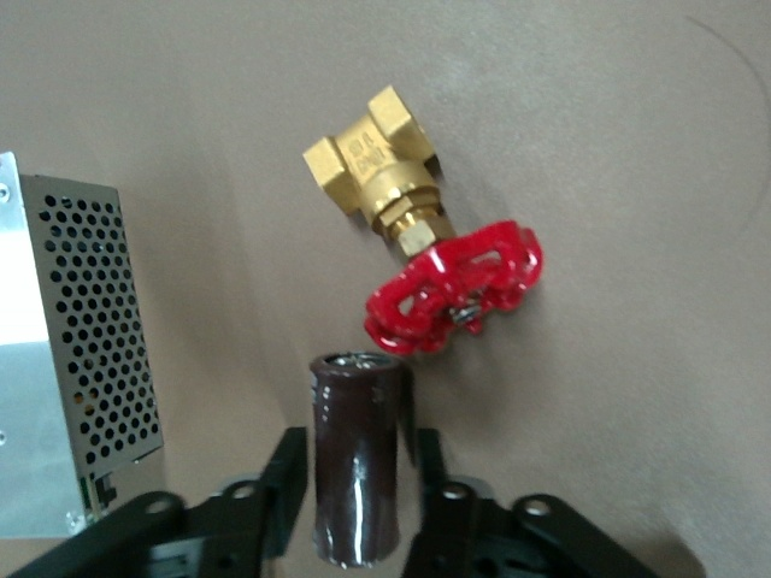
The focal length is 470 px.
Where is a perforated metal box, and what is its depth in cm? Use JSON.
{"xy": [78, 412], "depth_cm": 15.8}
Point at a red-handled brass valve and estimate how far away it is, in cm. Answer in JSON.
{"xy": [368, 167], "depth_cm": 13.5}
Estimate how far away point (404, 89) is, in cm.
15.3
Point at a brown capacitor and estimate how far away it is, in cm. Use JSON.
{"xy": [357, 385], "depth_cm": 13.6}
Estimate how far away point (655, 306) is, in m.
0.14
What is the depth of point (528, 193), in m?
0.14
